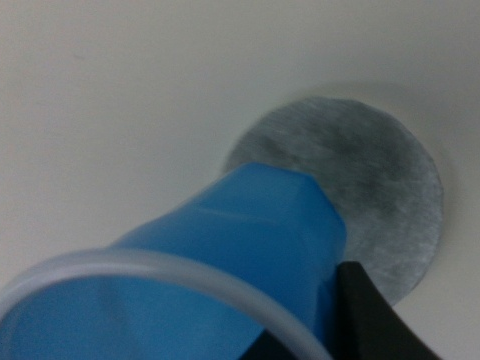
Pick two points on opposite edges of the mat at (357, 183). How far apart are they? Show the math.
True size ~ 8.5 cm
Endpoints: (270, 113), (436, 246)
Apparent size = sqrt((436 - 270)**2 + (246 - 113)**2) = 213 px
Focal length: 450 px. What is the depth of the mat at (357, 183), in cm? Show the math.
Distance = focal length * true size / apparent size = 450 * 8.5 / 213 = 18.0 cm
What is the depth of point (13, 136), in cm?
20.6
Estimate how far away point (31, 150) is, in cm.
20.5
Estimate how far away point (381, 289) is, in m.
0.179
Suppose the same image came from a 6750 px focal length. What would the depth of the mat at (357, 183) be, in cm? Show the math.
Distance = focal length * true size / apparent size = 6750 * 8.5 / 213 = 269.4 cm
